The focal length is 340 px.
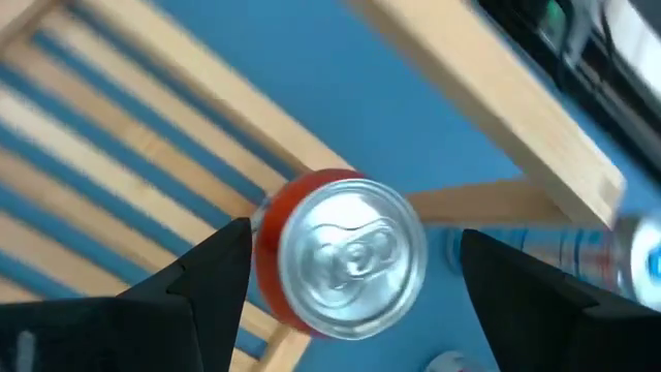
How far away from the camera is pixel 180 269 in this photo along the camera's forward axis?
2.86 inches

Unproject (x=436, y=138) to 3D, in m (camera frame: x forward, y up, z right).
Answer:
(0.288, 0.041, 0.089)

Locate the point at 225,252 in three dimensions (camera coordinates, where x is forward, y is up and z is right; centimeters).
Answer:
(8.2, -1.6, -2.6)

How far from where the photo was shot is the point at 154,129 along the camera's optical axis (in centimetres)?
20.8

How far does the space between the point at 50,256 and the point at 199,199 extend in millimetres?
82

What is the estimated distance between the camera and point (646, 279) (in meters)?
0.163

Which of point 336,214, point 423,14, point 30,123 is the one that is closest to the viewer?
point 423,14

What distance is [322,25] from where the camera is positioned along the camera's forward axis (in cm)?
26.1

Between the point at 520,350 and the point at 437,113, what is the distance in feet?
0.791

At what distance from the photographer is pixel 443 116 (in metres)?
0.295

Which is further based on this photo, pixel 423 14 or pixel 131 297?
pixel 423 14

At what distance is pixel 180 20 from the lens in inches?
8.71

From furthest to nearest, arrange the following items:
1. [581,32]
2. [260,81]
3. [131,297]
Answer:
[581,32]
[260,81]
[131,297]

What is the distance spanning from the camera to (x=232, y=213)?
21.9cm

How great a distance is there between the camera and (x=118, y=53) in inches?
8.07

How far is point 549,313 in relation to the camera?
69 mm

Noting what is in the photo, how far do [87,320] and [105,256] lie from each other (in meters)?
0.184

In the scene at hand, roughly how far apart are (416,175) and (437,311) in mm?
110

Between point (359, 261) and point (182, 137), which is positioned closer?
point (359, 261)

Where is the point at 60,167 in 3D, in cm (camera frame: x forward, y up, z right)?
(18.7, 1.1, -15.3)

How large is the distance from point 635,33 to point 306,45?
402mm

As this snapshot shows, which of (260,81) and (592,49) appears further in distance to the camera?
(592,49)

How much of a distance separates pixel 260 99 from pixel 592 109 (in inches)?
13.57
